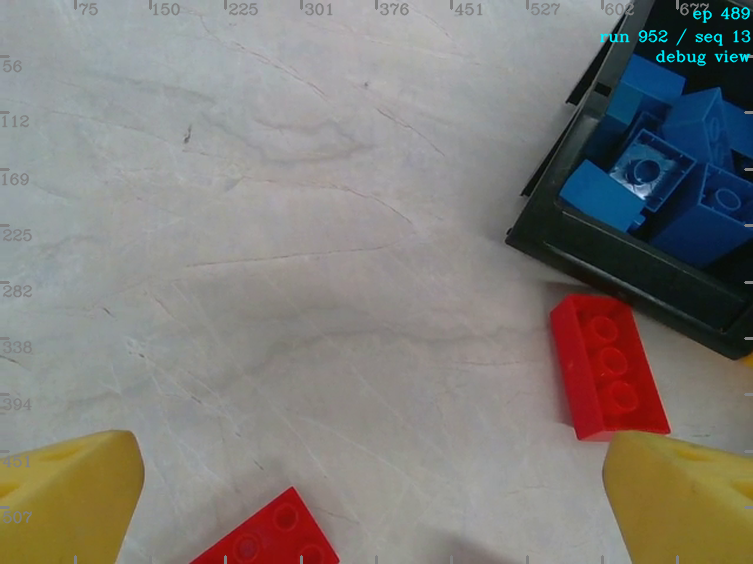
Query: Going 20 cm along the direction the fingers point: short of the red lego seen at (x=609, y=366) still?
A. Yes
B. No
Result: B
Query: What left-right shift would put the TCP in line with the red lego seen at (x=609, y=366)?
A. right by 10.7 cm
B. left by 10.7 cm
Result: A
